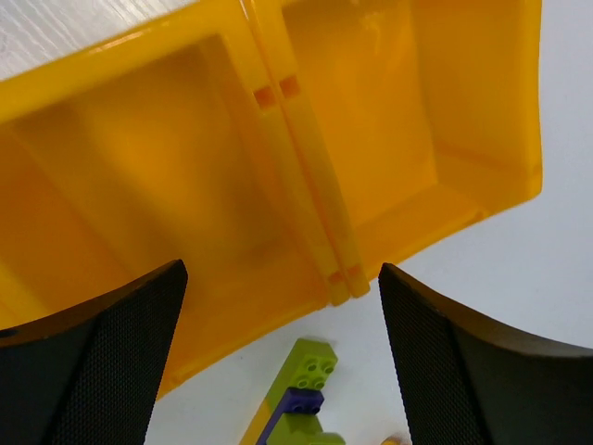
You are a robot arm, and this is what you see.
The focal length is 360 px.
Prompt: The lime green brick at [311, 361] - right of the hand or not?
(1) Yes
(2) No
Response: (1) Yes

